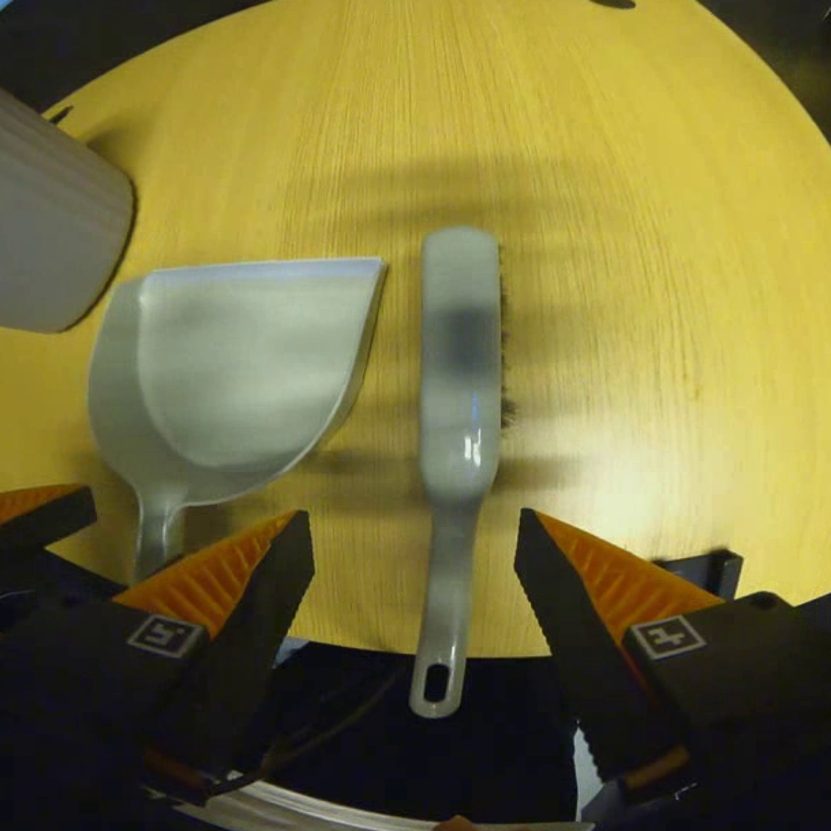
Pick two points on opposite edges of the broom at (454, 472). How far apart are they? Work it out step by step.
Actual span ≈ 3.3 cm
Edges: (421, 472), (496, 474)
Span in the image = √((496 - 421)² + (474 - 472)²) = 75 px
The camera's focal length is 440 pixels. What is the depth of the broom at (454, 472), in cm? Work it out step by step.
Distance from the camera = focal length · actual span / span in the image = 440 · 3.3 / 75 = 19.4 cm
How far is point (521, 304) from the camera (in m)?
0.227
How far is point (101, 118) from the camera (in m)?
0.351
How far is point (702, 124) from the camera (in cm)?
22.3
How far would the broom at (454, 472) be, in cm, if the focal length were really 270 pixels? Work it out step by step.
Distance from the camera = focal length · actual span / span in the image = 270 · 3.3 / 75 = 11.9 cm
